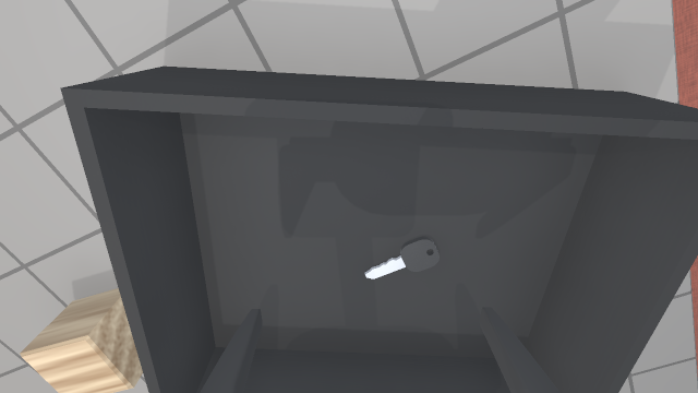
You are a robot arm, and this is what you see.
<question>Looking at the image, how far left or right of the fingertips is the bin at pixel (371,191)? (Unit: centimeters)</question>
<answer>Right 0.2 cm</answer>
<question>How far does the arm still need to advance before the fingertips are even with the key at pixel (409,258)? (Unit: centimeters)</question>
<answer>4.1 cm</answer>
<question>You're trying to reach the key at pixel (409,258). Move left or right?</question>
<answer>Right</answer>
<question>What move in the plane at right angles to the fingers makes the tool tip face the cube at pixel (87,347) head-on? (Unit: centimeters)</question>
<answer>Left 13.6 cm; down 2.8 cm</answer>
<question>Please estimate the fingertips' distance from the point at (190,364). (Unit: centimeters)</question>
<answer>10.4 cm</answer>
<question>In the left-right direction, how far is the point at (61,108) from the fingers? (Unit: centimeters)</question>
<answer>Left 14.0 cm</answer>
